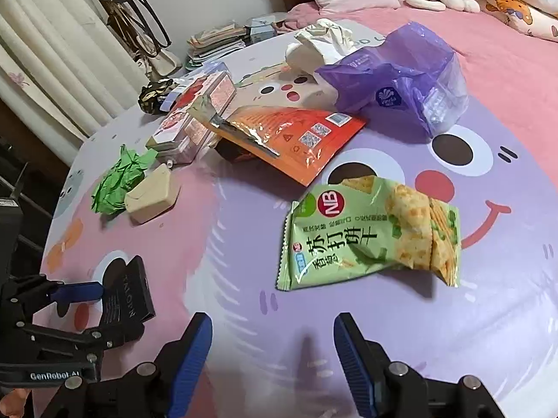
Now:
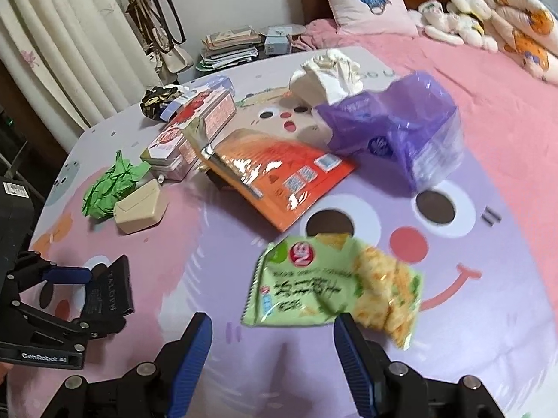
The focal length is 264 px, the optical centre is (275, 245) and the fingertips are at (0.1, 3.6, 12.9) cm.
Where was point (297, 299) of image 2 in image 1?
[332, 254]
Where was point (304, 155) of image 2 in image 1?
[314, 115]
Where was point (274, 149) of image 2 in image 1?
[282, 112]
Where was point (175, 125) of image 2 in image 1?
[177, 110]
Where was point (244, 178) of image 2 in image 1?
[257, 140]
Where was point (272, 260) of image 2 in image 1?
[301, 215]
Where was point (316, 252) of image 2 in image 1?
[345, 200]
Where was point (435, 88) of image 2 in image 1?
[430, 36]
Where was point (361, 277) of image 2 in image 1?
[396, 216]
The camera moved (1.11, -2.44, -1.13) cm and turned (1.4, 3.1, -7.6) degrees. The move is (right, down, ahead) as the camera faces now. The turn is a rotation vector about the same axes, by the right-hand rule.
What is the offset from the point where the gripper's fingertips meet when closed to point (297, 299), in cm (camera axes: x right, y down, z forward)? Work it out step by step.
Same point in image 1: (332, 254)
Lens distortion: small
With the camera's turn undone = (332, 254) rotated by (-1.4, -3.1, 7.6) degrees = (315, 267)
Shift in y = 267 − 299 = -32 px
Pixels from centre = 267 − 245 = 22 px
Depth = (focal length × move down − pixels from centre × move ahead) ÷ shift = (264 × (-2.44) − 22 × (-1.13)) ÷ (-32) = (-644.16 − (-24.86)) ÷ (-32) = -619.3 ÷ (-32) = 19.4 cm
Right of the camera ≈ 1.7 cm
Down from the camera ≈ 4.1 cm
From the fingertips = (right, down, depth) − fingertips = (1.7, 4.1, 19.4) − (0.1, 3.6, 12.9) = (1.6, 0.5, 6.5) cm
Is that point where the fingertips would close? no
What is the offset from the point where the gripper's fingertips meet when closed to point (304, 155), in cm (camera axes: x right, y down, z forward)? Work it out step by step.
Same point in image 1: (314, 115)
Lens distortion: too large to triangulate
Depth ≈ 22.4 cm
Right of the camera ≈ 2.7 cm
Down from the camera ≈ -7.9 cm
From the fingertips = (right, down, depth) − fingertips = (2.7, -7.9, 22.4) − (0.1, 3.6, 12.9) = (2.6, -11.5, 9.5) cm
Is that point where the fingertips would close? no
